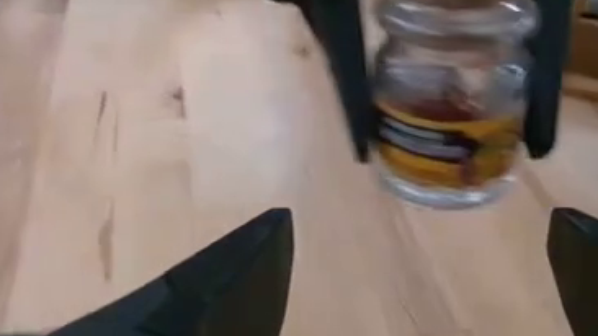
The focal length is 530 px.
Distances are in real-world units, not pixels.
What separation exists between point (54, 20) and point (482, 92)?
436 mm

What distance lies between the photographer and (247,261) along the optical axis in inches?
3.18

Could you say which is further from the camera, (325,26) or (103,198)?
(103,198)

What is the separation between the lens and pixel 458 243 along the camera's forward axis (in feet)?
1.029

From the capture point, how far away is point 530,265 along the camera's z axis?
0.996ft

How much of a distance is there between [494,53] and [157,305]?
9.4 centimetres

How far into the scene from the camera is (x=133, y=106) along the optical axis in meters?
0.390

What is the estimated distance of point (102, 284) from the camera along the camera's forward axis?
0.286 m

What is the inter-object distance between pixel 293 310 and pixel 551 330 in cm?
13.9

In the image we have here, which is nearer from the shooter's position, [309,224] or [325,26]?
[325,26]

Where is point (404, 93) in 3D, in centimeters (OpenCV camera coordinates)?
(2.6, -1.8, 12.7)

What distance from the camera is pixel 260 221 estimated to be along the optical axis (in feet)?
0.329

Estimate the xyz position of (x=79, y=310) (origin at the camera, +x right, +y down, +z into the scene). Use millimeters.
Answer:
(-104, 68, 275)

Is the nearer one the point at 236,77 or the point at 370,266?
the point at 370,266

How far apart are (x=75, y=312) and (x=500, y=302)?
8.57 inches

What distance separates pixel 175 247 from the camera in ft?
0.999

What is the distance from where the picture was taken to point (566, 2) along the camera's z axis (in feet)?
0.419
